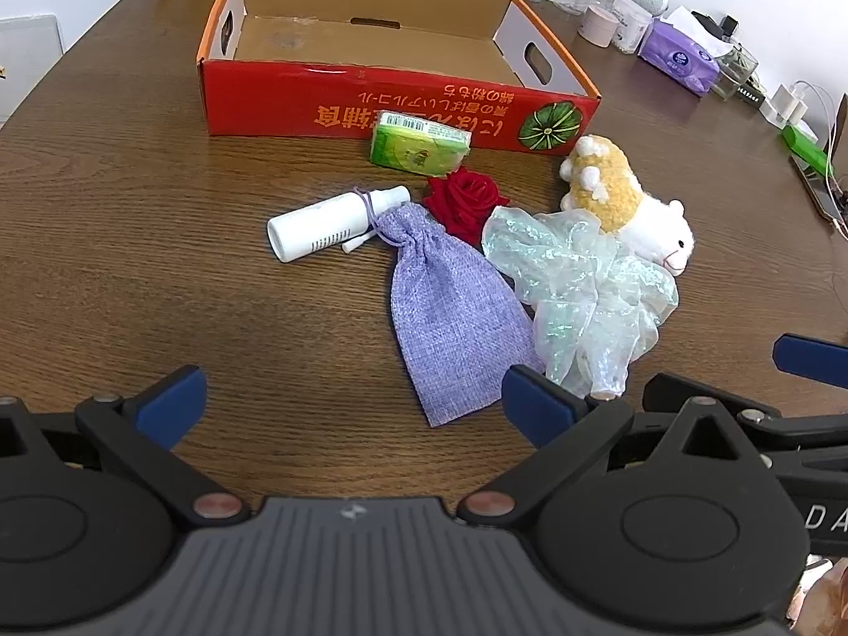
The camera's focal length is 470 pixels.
- If the camera moved only as far as the purple pouch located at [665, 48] is away, would it still fall short of the green packet located at [423, 146]?
(A) no
(B) yes
- (A) no
- After a quarter turn clockwise of the image, which of the purple pouch or the green packet located at [423, 146] lies closer to the right edge?
(A) the green packet
(B) the purple pouch
- (B) the purple pouch
- Turn the photo upside down with a half-turn. Is the purple pouch then to the left or right of the green packet located at [423, 146]?
(A) left
(B) right
- (A) left
- Cutting a strip off one side of this photo to lose the purple pouch but keep the green packet located at [423, 146], which side should I cut, right or left?
(A) right
(B) left
- (A) right
- For which would a laser rangefinder at the camera measure a shorter light flight time: the purple pouch or the green packet located at [423, 146]?
(A) the purple pouch
(B) the green packet
- (B) the green packet
- Would a line sliding down from the top of the photo reach the purple pouch before the green packet located at [423, 146]?
(A) yes
(B) no
- (A) yes
